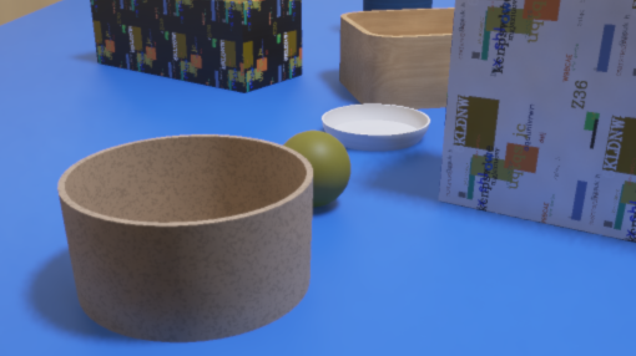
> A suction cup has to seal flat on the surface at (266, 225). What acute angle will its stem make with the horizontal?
1 degree
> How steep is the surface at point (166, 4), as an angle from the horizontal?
90 degrees
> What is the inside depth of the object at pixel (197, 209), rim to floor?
1.8 inches
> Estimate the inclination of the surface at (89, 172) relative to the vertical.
1 degree
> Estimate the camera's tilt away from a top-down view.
69 degrees
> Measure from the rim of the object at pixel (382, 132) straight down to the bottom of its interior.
0.4 inches
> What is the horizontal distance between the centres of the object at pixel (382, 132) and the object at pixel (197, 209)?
8.6 inches
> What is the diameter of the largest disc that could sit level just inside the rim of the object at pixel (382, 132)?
2.7 inches
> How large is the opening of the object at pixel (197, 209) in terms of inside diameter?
3.8 inches
